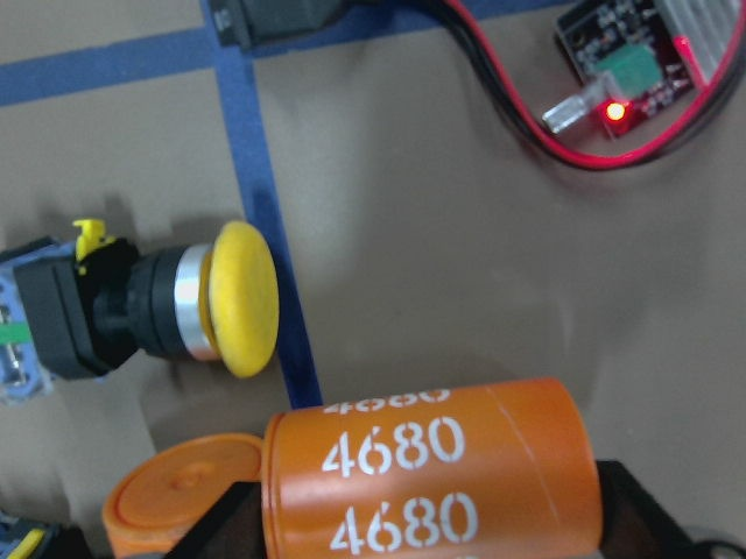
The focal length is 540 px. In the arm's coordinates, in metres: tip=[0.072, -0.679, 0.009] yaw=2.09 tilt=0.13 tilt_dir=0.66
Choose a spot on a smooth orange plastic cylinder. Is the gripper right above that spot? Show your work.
Smooth orange plastic cylinder: pixel (480, 472)
Going straight down, the gripper lands at: (414, 448)
Offset right in the picture ~ 0.010 m
Offset up in the picture ~ 0.026 m, ignoring height (the point only appears below the landing spot because of the viewpoint)
Picture right, in the arm's axes = (cos(yaw), sin(yaw)) = (cos(2.09), sin(2.09)) = (-0.496, 0.868)
Picture up, in the arm's axes = (-sin(yaw), cos(yaw)) = (-0.868, -0.496)
Move = offset right * picture right + offset up * picture up = 0.010 * (-0.496, 0.868) + 0.026 * (-0.868, -0.496) = (-0.028, -0.004) m
Target = tip + move = (0.072, -0.679) + (-0.028, -0.004) = (0.044, -0.683) m
Distance to move = sqrt((-0.028)**2 + (-0.004)**2) = 0.028 m
Lined up (within 0.02 m)? 0.028 >= 0.02, so no
